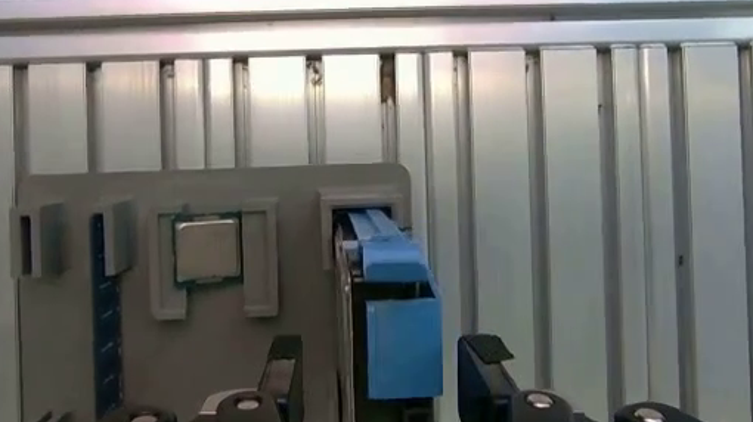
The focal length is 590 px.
Q: Suppose we store range-from-camera for the disk and the small square chip at pixel (207, 250). Which gets the minimum of the two ranges, the disk or the small square chip at pixel (207, 250)?
a) the disk b) the small square chip
A: a
Q: If a detector's box for the disk landed squarely on the small square chip at pixel (207, 250), is the box displaced to the left or right of where it belongs?
a) right b) left
A: b
Q: Assuming identical actual sizes, which would cover more pixels: the disk or the small square chip at pixel (207, 250)?
a) the disk b) the small square chip
A: a
Q: To guard the disk against a sideways collision with the small square chip at pixel (207, 250), on which side of the disk should a bumper go, right or left?
a) right b) left
A: b
